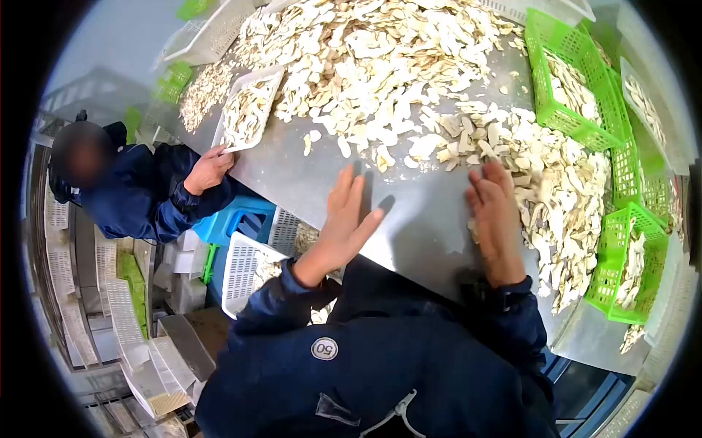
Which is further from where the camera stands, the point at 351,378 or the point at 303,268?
the point at 303,268

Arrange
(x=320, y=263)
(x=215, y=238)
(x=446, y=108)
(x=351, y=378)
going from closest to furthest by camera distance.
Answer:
1. (x=351, y=378)
2. (x=320, y=263)
3. (x=446, y=108)
4. (x=215, y=238)

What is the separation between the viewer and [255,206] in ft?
3.18

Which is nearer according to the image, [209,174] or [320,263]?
[320,263]

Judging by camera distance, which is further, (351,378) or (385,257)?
(385,257)

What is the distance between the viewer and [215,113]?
58.5cm

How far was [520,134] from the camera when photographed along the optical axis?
0.32 meters

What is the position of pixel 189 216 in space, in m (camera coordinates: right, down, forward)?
(-0.474, 0.000, 0.475)

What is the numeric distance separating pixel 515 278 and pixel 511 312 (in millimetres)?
52

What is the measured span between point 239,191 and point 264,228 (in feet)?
0.90

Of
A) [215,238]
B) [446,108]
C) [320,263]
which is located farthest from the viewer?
[215,238]

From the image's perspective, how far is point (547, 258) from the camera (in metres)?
0.30

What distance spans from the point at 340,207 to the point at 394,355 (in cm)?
22.6

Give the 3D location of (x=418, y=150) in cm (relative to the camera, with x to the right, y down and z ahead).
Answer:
(10.0, -11.8, 38.2)

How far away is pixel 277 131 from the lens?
1.542 feet

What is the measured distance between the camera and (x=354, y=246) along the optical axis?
0.31 meters

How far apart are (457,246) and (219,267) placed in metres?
1.85

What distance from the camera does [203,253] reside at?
1407mm

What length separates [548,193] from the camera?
288 millimetres

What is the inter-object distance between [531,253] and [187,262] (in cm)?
190.7

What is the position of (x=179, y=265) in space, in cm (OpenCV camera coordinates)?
(-136.9, 36.7, 122.4)

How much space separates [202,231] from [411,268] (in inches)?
37.10

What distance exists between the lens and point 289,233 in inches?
43.03
